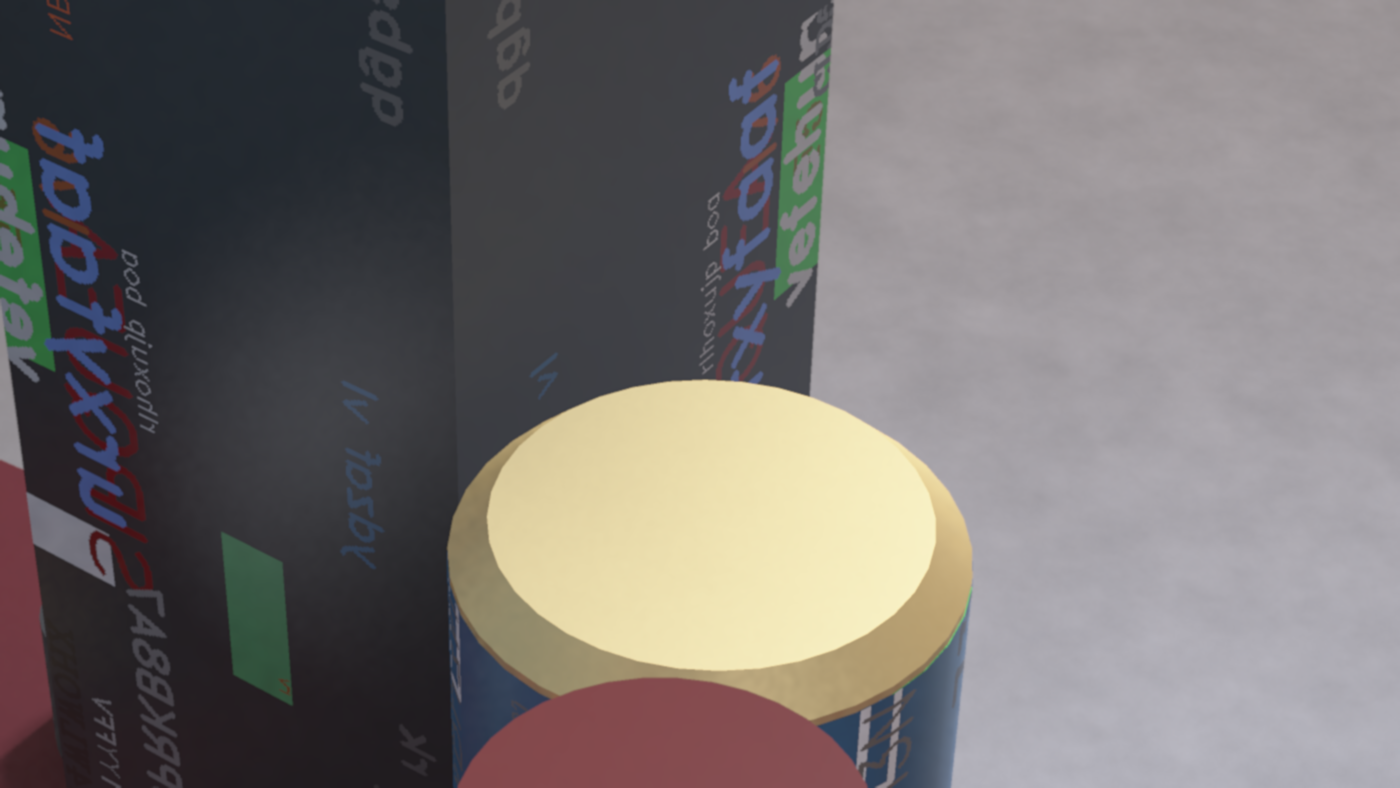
If you stretched a string from the point at (0, 372) straight to the point at (341, 95), how long would it be? Roughly is fine. -> 1620 millimetres
Check which of the point at (554, 218) and the point at (0, 372) is farther from the camera. -> the point at (0, 372)
Does the camera see the point at (668, 250) from a shorter distance than the point at (1319, 191)? -> yes
Based on this photo, what's the distance between the point at (444, 525) and the point at (554, 218)? Roughly is fine. -> 37 millimetres
distance from camera to the point at (223, 534)? Roughly is fine. -> 377 millimetres
Is the point at (341, 95) nearer than 200 millimetres to the camera or not? -> no
How much distance separates the camera from the point at (444, 525)? Roughly is fine. -> 351 millimetres
